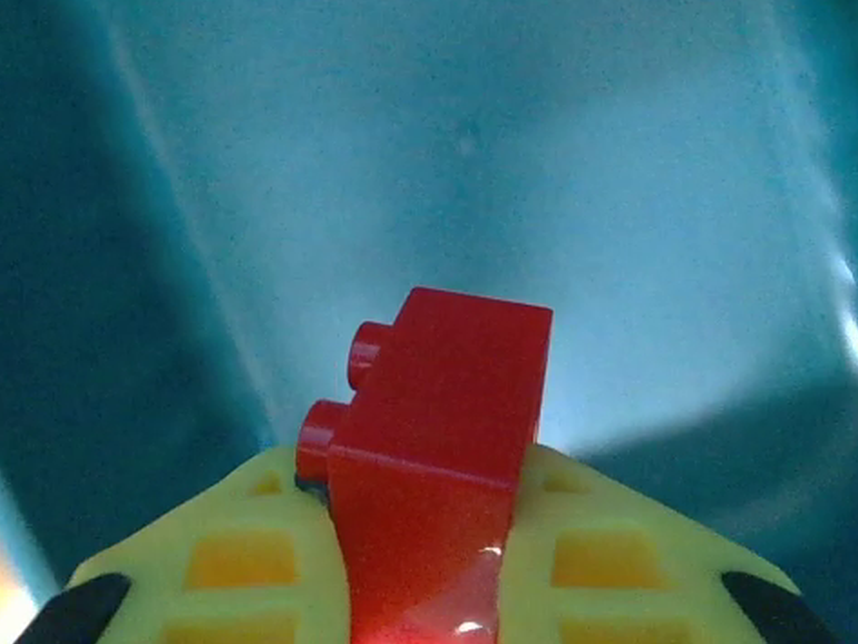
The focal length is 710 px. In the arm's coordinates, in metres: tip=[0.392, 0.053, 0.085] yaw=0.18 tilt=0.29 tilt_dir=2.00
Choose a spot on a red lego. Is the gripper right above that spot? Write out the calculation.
Red lego: at (419, 459)
Spot straight below the gripper: (423, 494)
Gap right in the image: about 0.001 m
Gap up in the image: about 0.016 m
Image right, in the arm's axes = (cos(yaw), sin(yaw)) = (cos(0.18), sin(0.18)) = (0.984, 0.179)
Image up, in the arm's axes = (-sin(yaw), cos(yaw)) = (-0.179, 0.984)
Move = gap right * image right + gap up * image up = 0.001 * (0.984, 0.179) + 0.016 * (-0.179, 0.984) = (-0.002, 0.016) m
Goal = tip + move = (0.392, 0.053) + (-0.002, 0.016) = (0.390, 0.069) m
Distance to move = sqrt((-0.002)^2 + 0.016^2) = 0.016 m
Lined up (within 0.02 m)? 0.016 < 0.02, so yes
